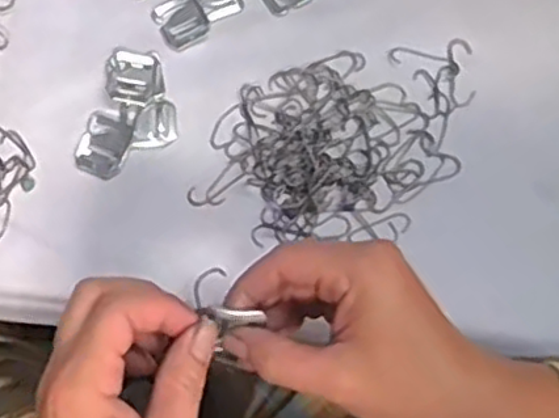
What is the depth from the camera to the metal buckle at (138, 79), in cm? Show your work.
Opposite edges: (105, 77), (164, 77)
True size across the line of sight ~ 3.7 cm
Apparent size = 164 - 105 = 59 px
Focal length ~ 790 px
Distance from the camera = focal length * true size / apparent size = 790 * 3.7 / 59 = 49.5 cm
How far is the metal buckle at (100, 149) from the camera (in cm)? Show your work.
Opposite edges: (119, 111), (90, 175)
True size across the line of sight ~ 4.3 cm
Apparent size = sqrt((119 - 90)**2 + (175 - 111)**2) = 70 px
Distance from the camera = focal length * true size / apparent size = 790 * 4.3 / 70 = 48.5 cm
